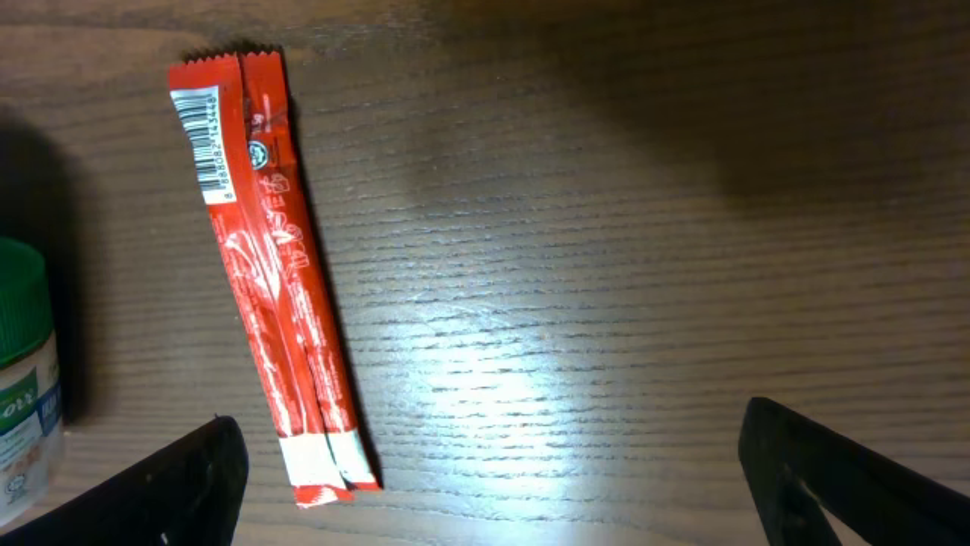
Q: Right or left: which direction should I push the jar to close its gap with the photo's centre line?
(A) right
(B) left
A: (A)
Q: For a person standing where the camera is and facing the same way, which hand, left or right, is nearer to the jar?
(A) left
(B) right
A: (A)
Q: Which side of the green cap at (25, 298) is its near side to the gripper, right or left, as the camera sees it?
(A) left
(B) right
A: (B)
